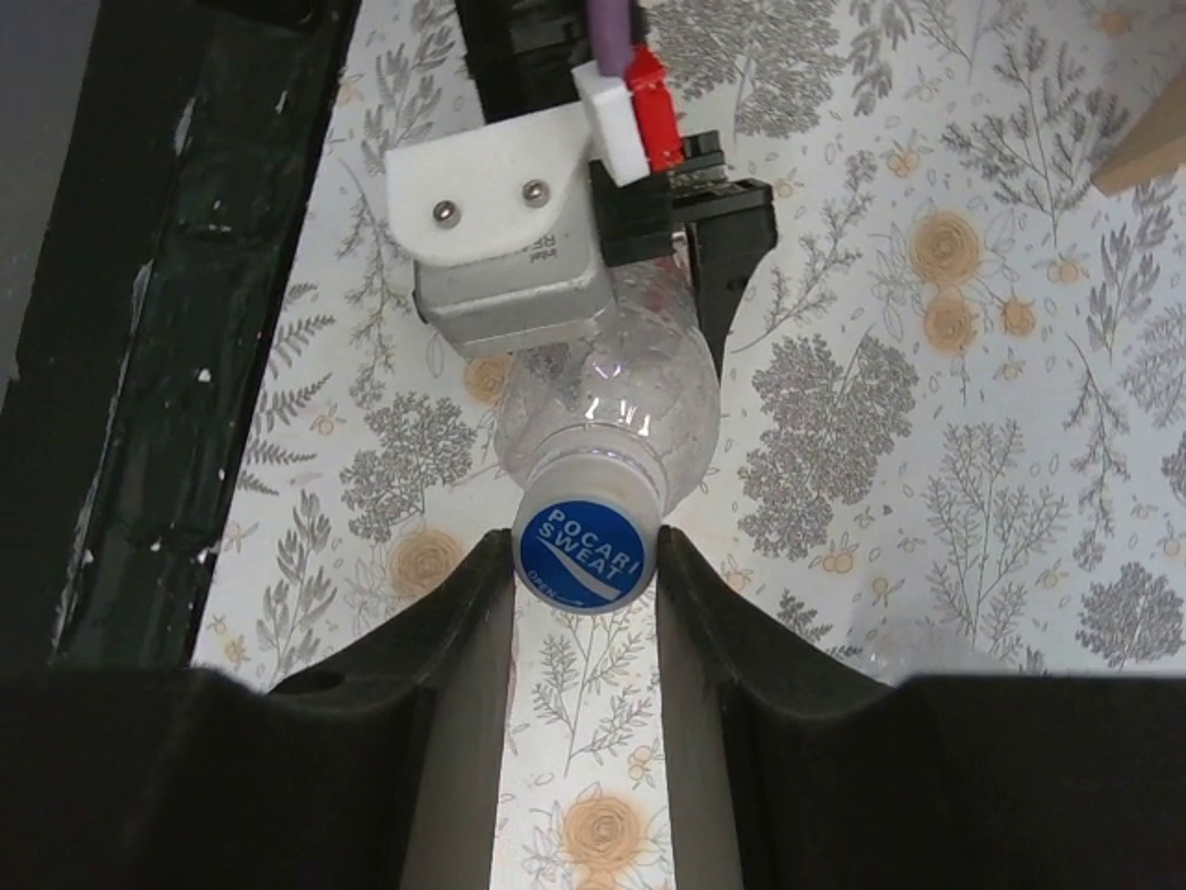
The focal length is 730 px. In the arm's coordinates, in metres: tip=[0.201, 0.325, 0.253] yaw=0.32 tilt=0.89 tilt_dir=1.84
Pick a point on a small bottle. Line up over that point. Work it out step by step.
Small bottle: pixel (606, 427)
Spot straight below the gripper: (586, 546)
Error right in the image: about 0.005 m
Error up in the image: about 0.025 m
Image right, in the arm's axes = (cos(yaw), sin(yaw)) = (cos(0.32), sin(0.32)) = (0.949, 0.315)
Image up, in the arm's axes = (-sin(yaw), cos(yaw)) = (-0.315, 0.949)
Move = error right * image right + error up * image up = 0.005 * (0.949, 0.315) + 0.025 * (-0.315, 0.949) = (-0.003, 0.025) m
Target = tip + move = (0.201, 0.325) + (-0.003, 0.025) = (0.198, 0.350) m
Length of the move = sqrt((-0.003)^2 + 0.025^2) = 0.025 m
Lined up before moving (within 0.02 m)? 0.025 >= 0.02, so no
